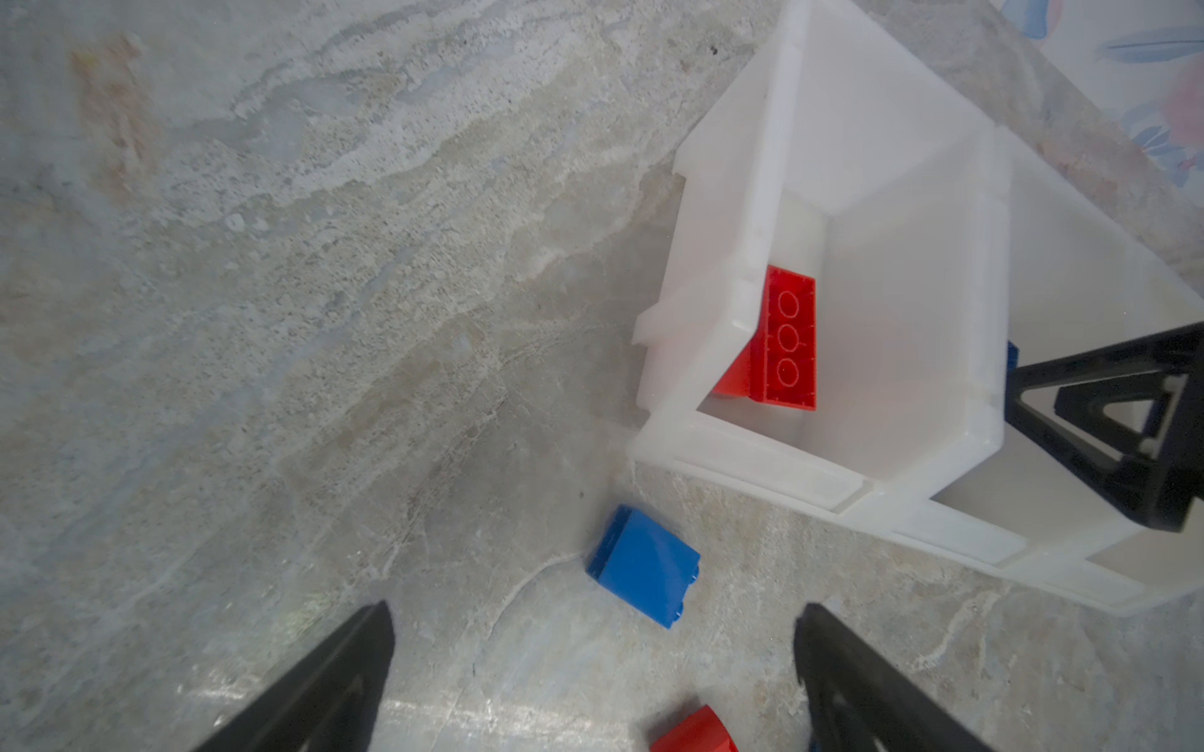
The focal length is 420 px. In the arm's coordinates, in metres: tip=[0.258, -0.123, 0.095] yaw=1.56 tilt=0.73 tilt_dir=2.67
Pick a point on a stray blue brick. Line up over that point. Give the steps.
Stray blue brick: pixel (646, 565)
Going straight down, the gripper lands at: (520, 548)
Offset right in the image: about 0.048 m
Offset up in the image: about -0.006 m
Image right, in the arm's axes = (cos(yaw), sin(yaw)) = (cos(1.56), sin(1.56)) = (0.011, 1.000)
Image up, in the arm's axes = (-sin(yaw), cos(yaw)) = (-1.000, 0.011)
Move = offset right * image right + offset up * image up = 0.048 * (0.011, 1.000) + (-0.006) * (-1.000, 0.011) = (0.007, 0.048) m
New position = tip + move = (0.258, -0.123) + (0.007, 0.048) = (0.265, -0.075) m
Distance to move = sqrt(0.007^2 + 0.048^2) = 0.049 m
Lined up already (within 0.02 m)? 0.049 >= 0.02, so no
